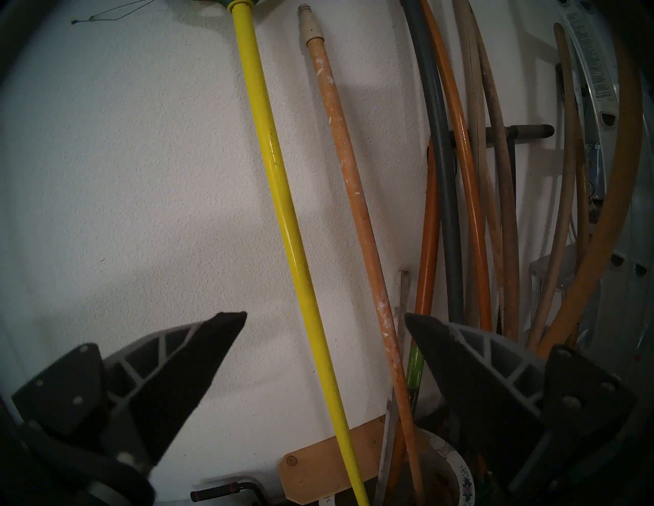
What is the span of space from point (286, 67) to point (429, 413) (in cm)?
97.8

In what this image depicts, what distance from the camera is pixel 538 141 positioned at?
1.916ft

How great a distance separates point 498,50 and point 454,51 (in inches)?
6.41

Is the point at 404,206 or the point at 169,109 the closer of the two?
the point at 169,109

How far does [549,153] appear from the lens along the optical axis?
613 mm

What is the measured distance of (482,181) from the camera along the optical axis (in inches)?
17.44

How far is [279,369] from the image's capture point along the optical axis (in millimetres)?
492

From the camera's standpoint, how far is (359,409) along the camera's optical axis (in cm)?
61.4

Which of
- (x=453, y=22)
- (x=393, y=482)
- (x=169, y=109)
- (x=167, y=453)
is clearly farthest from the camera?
(x=393, y=482)

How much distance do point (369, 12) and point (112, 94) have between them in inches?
16.88

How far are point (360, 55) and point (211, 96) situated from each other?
251 mm

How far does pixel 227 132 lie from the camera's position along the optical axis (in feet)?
1.140

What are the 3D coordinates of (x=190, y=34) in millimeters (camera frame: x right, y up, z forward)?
(-192, 310, 288)

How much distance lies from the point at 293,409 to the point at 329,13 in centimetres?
77.5

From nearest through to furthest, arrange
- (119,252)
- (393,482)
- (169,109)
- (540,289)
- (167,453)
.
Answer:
(169,109)
(119,252)
(167,453)
(393,482)
(540,289)

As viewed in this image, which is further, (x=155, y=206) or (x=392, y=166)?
(x=392, y=166)

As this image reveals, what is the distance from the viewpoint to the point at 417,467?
43.5 cm

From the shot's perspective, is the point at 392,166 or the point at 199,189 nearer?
the point at 199,189

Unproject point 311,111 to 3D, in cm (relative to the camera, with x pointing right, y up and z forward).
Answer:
(-2.1, 22.3, 38.0)

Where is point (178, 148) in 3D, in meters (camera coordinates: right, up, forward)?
(-0.210, 0.148, 0.331)

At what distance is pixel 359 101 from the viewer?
1.314 feet

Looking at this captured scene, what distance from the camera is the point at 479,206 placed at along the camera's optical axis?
40.4 cm

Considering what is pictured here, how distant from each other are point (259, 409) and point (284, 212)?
0.456m
